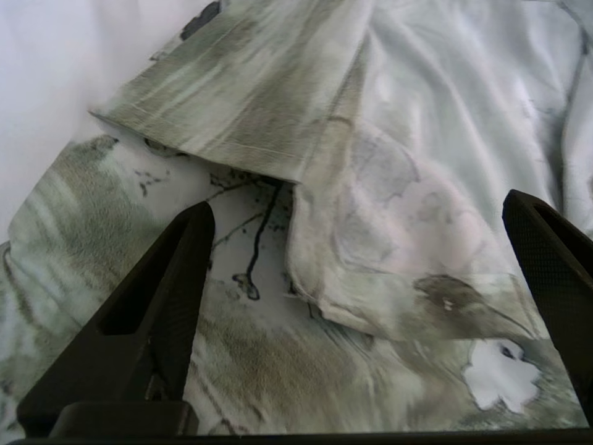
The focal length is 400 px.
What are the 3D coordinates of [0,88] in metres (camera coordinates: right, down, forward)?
(-0.082, -0.037, 0.116)

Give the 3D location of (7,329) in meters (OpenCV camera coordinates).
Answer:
(-0.074, 0.027, 0.106)

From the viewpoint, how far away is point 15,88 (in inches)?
4.63

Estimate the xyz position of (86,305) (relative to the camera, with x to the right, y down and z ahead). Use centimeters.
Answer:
(-5.7, 2.3, 11.2)

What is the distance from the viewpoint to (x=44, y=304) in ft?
0.360

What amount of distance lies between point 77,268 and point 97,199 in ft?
0.065

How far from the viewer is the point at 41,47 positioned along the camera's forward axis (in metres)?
0.121

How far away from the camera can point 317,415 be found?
0.145 metres

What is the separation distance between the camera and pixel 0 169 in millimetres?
112

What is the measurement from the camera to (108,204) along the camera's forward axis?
11.8cm

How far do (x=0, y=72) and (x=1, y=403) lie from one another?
3.45 inches

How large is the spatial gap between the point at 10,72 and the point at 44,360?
3.15 inches

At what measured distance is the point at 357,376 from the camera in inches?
5.99

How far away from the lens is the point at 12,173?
0.369ft

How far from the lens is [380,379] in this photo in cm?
15.6
